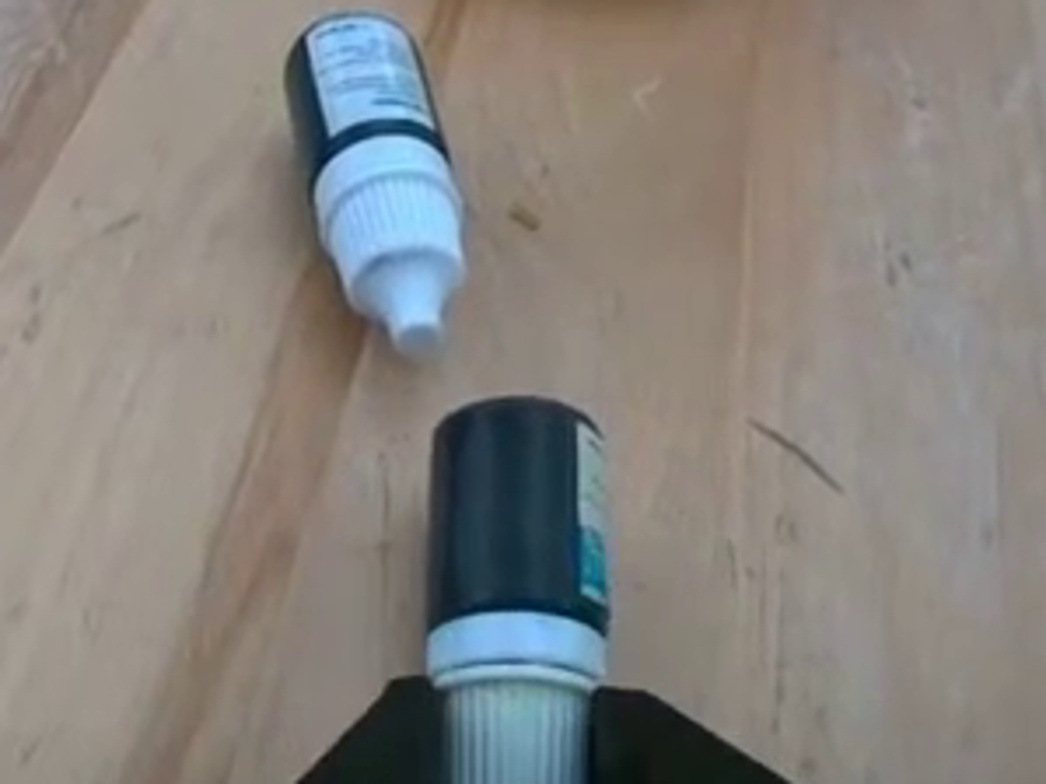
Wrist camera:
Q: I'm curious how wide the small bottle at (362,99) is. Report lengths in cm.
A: Just about 1.7 cm.
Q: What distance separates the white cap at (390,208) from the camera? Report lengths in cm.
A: 13.4 cm.
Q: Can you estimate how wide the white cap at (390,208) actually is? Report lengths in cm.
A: About 1.6 cm, judging by the image.
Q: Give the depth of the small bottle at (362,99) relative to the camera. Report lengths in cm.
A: I'd say 14.0 cm.
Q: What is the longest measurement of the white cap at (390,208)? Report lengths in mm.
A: It measures roughly 26 mm.
